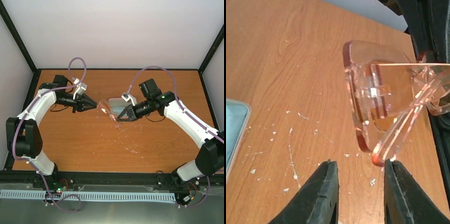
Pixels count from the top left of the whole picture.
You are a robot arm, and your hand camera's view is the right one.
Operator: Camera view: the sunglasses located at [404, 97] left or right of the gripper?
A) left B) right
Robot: B
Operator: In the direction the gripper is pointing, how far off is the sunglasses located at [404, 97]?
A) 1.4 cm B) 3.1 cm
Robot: B
